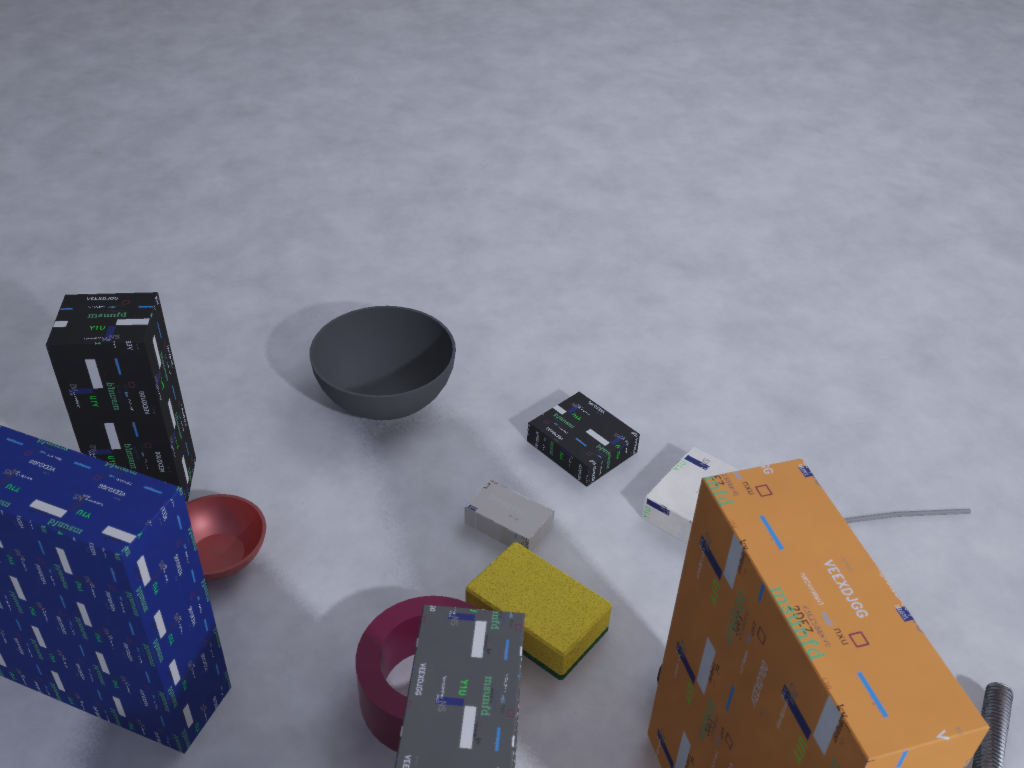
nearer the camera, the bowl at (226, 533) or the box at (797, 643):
box
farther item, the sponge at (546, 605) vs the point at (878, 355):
point at (878, 355)
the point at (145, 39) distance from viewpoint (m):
1.709
